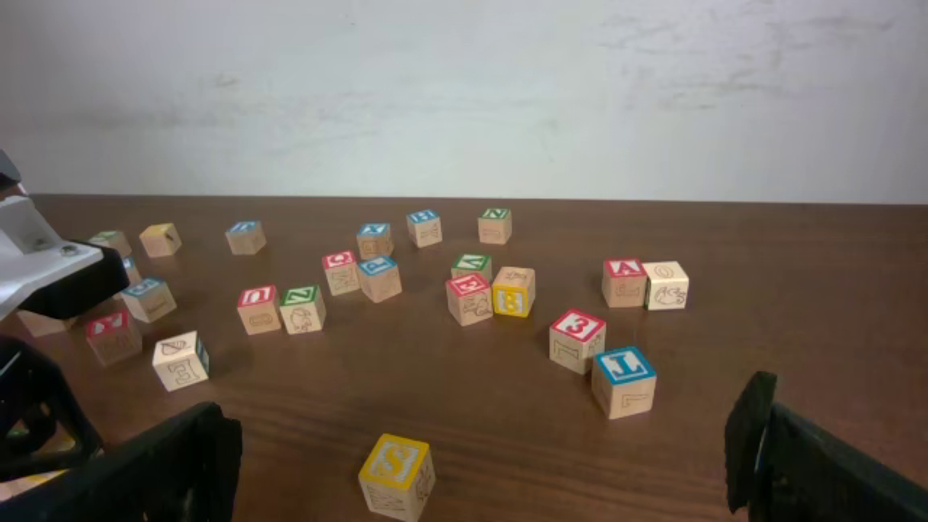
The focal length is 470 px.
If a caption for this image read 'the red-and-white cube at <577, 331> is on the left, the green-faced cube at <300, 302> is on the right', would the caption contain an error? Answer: yes
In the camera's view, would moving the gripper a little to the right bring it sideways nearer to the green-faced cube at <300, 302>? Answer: no
